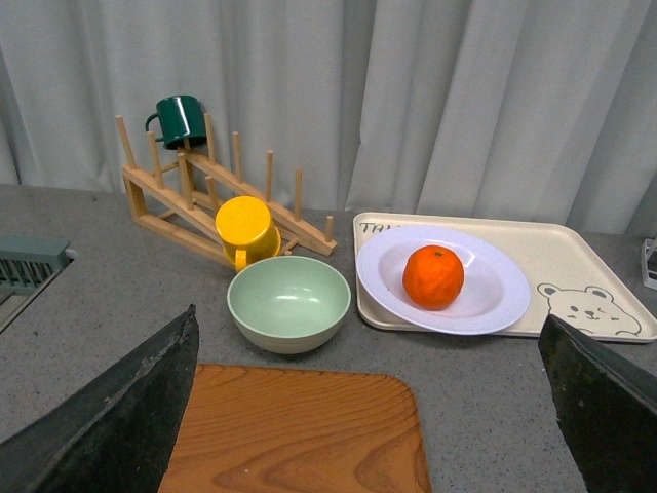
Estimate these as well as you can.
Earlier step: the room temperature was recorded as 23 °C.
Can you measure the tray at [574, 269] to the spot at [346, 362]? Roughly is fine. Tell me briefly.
Best guess: 0.42 m.

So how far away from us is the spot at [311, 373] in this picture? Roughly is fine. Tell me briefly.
About 0.42 m.

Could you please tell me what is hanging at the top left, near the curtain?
It is a dark green mug.

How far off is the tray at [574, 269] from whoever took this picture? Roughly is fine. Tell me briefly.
Maybe 0.64 m.

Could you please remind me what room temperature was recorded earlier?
The recorded room temperature was 23 °C.

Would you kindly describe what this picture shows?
A gripper's dark fingers reach over a grey surface with a wooden board, a pale green bowl, a rack holding two mugs, and an orange fruit on a white plate resting on a cream tray, with a light curtain behind.

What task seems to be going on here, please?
Arranging tableware and fruit

